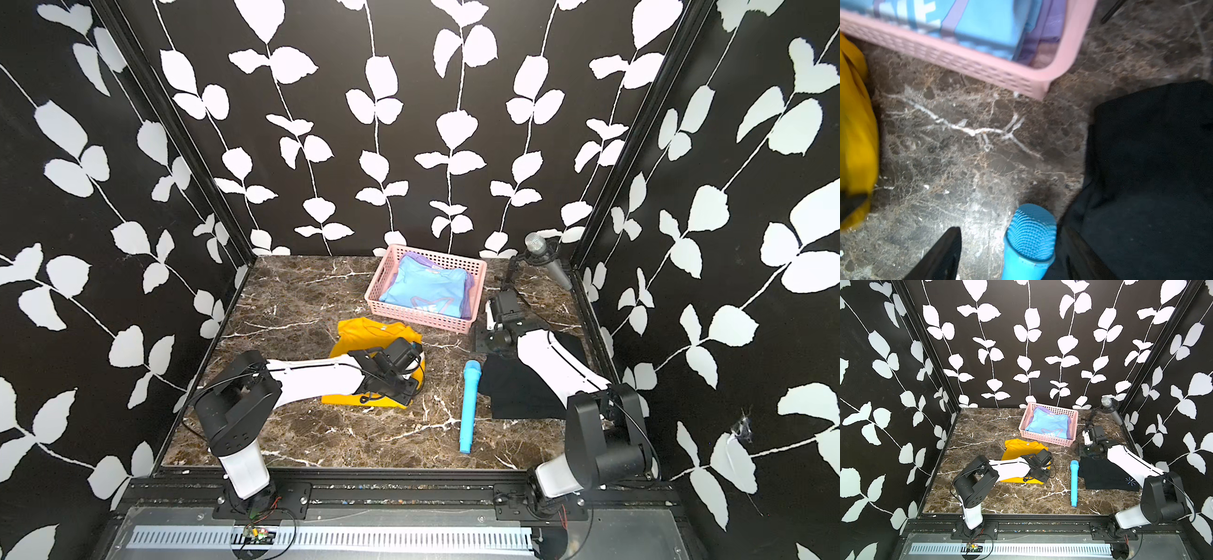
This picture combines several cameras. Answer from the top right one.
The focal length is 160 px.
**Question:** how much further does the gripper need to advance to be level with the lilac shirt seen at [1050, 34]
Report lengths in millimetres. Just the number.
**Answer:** 131

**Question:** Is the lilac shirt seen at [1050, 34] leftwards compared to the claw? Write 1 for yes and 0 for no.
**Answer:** 0

